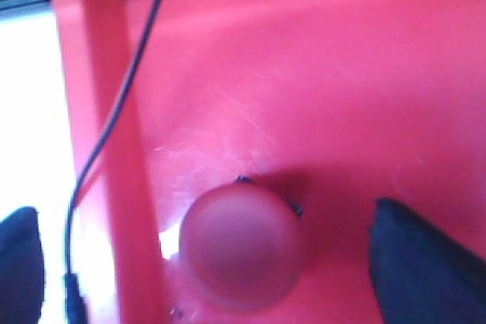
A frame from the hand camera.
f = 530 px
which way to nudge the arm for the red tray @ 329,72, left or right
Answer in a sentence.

Relative to the end effector, the red tray @ 329,72 falls on the right.

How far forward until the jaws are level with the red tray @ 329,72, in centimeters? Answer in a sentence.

The forward offset of the red tray @ 329,72 from the gripper's fingertips along the approach axis is 12.8 cm.

